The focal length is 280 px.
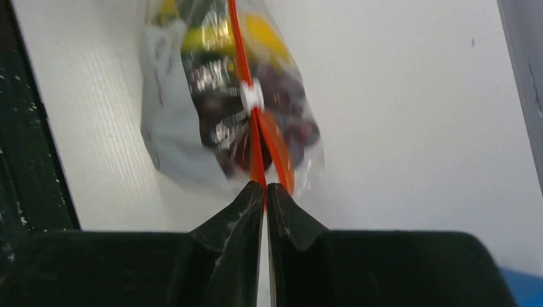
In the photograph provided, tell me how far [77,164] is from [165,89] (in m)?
0.242

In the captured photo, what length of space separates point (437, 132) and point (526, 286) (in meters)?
0.230

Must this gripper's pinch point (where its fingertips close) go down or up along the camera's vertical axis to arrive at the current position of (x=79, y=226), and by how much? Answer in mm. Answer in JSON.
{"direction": "down", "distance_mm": 69}

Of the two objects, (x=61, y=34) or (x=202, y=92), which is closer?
(x=202, y=92)

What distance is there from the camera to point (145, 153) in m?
0.338

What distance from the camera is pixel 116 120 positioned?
1.088ft

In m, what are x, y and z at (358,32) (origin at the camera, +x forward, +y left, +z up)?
(0.406, -0.132, 0.177)

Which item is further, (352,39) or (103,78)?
(352,39)

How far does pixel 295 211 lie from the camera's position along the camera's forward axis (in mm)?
96

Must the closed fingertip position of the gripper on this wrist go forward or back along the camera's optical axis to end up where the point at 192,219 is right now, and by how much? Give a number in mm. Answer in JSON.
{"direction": "forward", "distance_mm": 200}

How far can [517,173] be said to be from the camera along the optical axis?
0.467m

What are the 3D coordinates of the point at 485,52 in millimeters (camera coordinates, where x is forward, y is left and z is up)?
(456, -361, 167)

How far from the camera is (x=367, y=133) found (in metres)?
0.406

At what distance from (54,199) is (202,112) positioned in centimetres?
27.8

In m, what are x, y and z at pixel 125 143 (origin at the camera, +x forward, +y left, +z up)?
(0.334, 0.174, 0.011)

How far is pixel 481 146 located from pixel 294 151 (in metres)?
0.443

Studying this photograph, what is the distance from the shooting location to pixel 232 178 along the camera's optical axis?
0.526 ft

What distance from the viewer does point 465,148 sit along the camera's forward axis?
0.445 metres

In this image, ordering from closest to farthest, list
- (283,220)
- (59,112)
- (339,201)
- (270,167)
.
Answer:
(283,220)
(270,167)
(59,112)
(339,201)

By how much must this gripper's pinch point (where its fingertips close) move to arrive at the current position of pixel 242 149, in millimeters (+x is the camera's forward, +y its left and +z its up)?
(4, 12, 20)

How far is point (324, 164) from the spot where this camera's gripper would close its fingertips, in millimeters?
253

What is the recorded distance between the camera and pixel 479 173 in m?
0.450

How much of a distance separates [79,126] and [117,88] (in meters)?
0.062

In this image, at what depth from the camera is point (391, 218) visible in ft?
1.352

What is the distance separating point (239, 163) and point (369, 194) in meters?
0.303

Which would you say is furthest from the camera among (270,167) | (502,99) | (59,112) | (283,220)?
(502,99)

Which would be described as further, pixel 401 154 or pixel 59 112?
pixel 401 154
